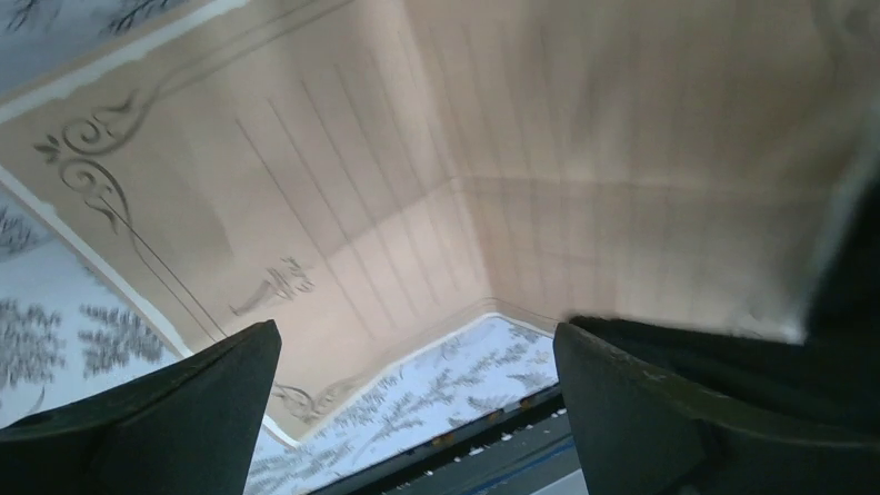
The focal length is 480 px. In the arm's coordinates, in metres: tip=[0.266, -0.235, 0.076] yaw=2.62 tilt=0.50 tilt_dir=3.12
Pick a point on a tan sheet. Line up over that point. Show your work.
Tan sheet: pixel (363, 169)
Spot straight below the gripper: (348, 235)
Error right in the image ≈ 0.009 m
Error up in the image ≈ 0.027 m
Image right, in the arm's axes = (cos(yaw), sin(yaw)) = (cos(2.62), sin(2.62)) = (-0.867, 0.498)
Image up, in the arm's axes = (-sin(yaw), cos(yaw)) = (-0.498, -0.867)
Move = error right * image right + error up * image up = 0.009 * (-0.867, 0.498) + 0.027 * (-0.498, -0.867) = (-0.021, -0.019) m
New position = tip + move = (0.266, -0.235) + (-0.021, -0.019) = (0.245, -0.254) m
Distance to move = sqrt((-0.021)^2 + (-0.019)^2) = 0.028 m
Lined up before the move (within 0.02 m)? 0.028 >= 0.02, so no
